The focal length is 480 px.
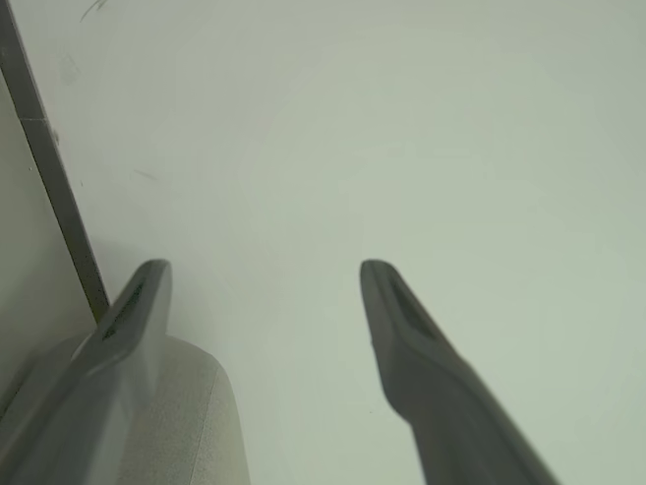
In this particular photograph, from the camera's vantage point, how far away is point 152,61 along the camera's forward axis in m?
0.687

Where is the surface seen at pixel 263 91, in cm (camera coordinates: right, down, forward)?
(-9.0, -22.6, 71.1)

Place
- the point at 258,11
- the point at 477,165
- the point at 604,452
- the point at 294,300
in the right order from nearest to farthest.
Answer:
the point at 258,11 → the point at 477,165 → the point at 294,300 → the point at 604,452

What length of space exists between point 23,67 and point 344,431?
1.039 m

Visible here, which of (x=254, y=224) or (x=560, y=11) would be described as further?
(x=254, y=224)

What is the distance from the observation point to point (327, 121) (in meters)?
0.738

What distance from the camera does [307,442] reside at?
123.4 cm

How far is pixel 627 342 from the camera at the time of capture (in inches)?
38.61

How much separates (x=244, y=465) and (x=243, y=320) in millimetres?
286

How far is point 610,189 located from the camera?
0.794 meters

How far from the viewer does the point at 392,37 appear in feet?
2.195

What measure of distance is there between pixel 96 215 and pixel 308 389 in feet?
1.987

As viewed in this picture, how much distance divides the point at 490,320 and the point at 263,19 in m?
0.687

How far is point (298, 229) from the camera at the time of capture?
0.854 metres

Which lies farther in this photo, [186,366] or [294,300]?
[294,300]

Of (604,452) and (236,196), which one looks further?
(604,452)

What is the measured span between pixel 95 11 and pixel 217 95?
206mm

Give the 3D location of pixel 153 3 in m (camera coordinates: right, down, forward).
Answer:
(-0.234, -0.334, 0.640)

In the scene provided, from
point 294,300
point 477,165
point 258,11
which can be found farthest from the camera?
point 294,300

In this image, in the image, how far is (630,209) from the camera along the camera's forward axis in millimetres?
812

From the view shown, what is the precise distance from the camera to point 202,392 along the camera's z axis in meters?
0.723

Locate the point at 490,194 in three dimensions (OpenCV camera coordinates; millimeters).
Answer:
(271, -79, 806)

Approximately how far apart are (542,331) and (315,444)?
2.053 ft
